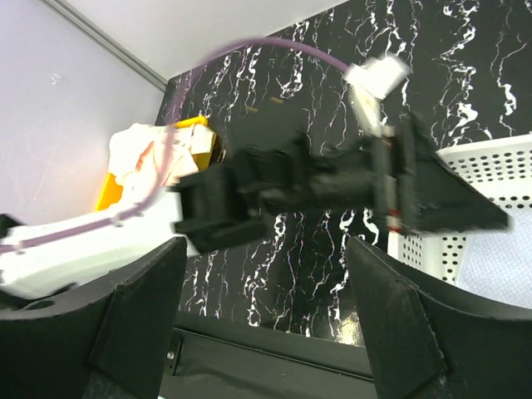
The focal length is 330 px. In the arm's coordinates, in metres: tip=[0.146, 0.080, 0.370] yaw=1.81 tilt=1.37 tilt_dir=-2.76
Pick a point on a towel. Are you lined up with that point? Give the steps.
Towel: at (495, 268)
Where the gripper would land if lowered vertically: (429, 319)
Gap right in the image ≈ 0.087 m
Gap up in the image ≈ 0.052 m
Image right, in the arm's axes = (cos(yaw), sin(yaw)) = (cos(1.81), sin(1.81)) = (-0.237, 0.972)
Image up, in the arm's axes = (-sin(yaw), cos(yaw)) = (-0.972, -0.237)
Move = gap right * image right + gap up * image up = 0.087 * (-0.237, 0.972) + 0.052 * (-0.972, -0.237) = (-0.071, 0.072) m
Goal = tip + move = (0.146, 0.080) + (-0.071, 0.072) = (0.075, 0.152) m
Distance to move = sqrt((-0.071)^2 + 0.072^2) = 0.101 m
Lined up (within 0.02 m)? 0.101 >= 0.02, so no
